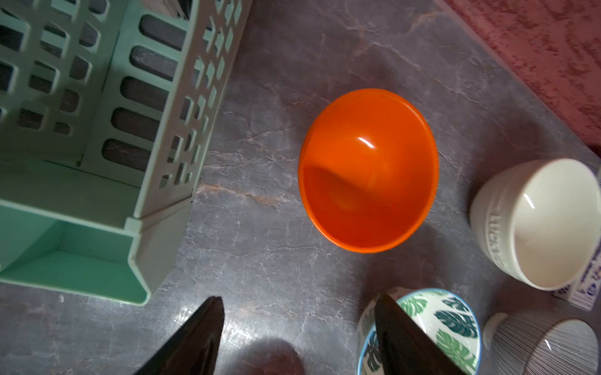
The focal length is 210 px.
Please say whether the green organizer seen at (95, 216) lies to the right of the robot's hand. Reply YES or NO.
NO

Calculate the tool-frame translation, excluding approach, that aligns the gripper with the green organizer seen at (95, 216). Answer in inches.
left by 3.7 inches, then up by 1.3 inches

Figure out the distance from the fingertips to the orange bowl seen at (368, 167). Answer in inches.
~5.4 inches

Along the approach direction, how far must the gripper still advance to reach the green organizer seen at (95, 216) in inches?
~0.7 inches

